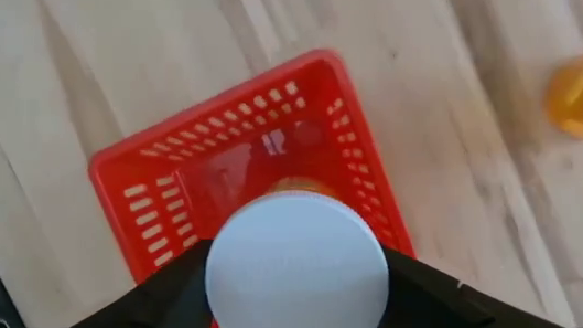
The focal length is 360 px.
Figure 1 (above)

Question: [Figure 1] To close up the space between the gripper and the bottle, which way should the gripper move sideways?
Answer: right

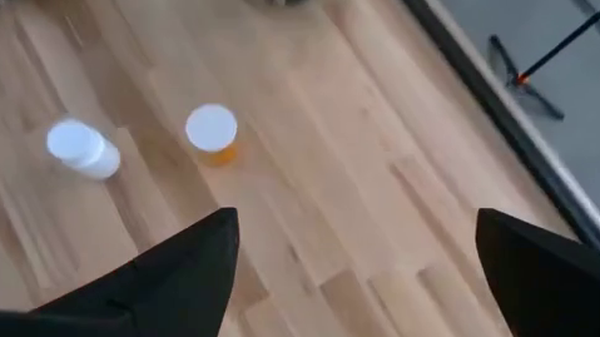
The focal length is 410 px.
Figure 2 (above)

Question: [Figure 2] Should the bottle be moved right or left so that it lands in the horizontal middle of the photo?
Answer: right

